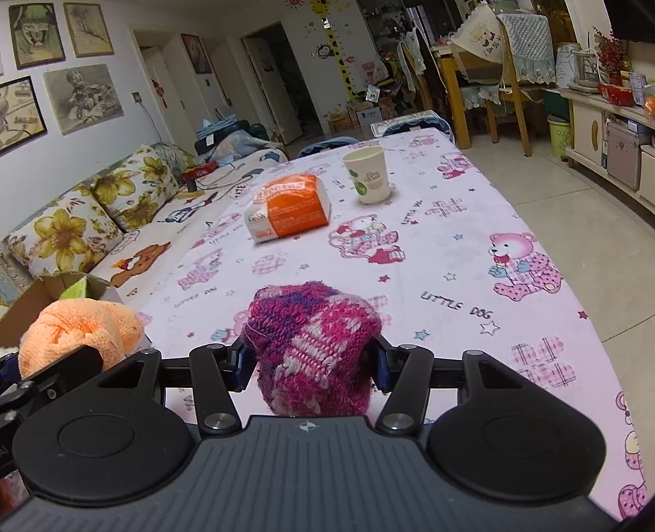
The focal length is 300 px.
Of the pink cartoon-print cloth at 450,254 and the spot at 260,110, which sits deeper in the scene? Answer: the spot at 260,110
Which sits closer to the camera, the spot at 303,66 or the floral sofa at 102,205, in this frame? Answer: the floral sofa at 102,205
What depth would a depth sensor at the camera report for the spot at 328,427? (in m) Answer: 0.054 metres
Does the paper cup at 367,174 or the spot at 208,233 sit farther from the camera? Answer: the spot at 208,233
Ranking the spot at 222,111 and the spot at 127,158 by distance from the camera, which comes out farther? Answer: the spot at 222,111
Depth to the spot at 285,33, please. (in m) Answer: 3.045 metres
